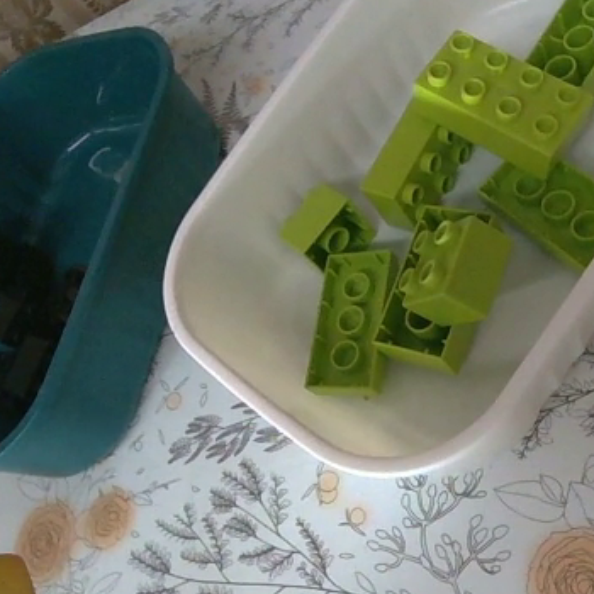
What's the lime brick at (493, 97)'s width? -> 3.6 centimetres
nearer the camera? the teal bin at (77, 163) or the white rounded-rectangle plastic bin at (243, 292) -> The white rounded-rectangle plastic bin
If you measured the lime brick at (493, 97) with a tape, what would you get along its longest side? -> 6.4 centimetres
